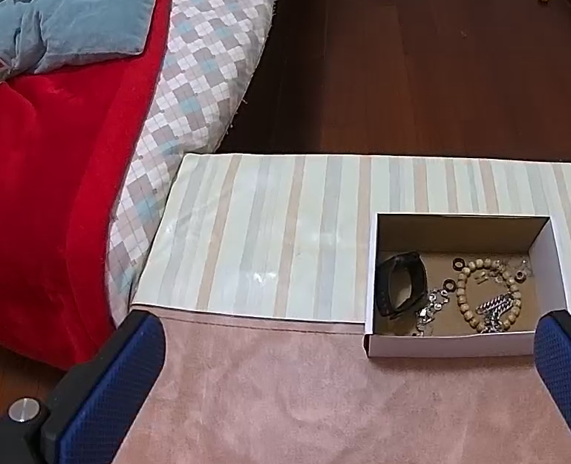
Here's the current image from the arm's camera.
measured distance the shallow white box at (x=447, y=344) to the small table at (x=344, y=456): 13.7cm
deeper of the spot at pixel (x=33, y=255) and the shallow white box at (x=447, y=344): The spot at pixel (x=33, y=255)
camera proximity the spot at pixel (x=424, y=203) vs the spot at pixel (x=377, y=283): The spot at pixel (x=377, y=283)
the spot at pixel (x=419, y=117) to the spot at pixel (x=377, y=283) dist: 88.3cm
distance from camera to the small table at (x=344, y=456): 37.3cm
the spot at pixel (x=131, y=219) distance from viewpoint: 50.4cm
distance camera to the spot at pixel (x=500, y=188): 49.4cm
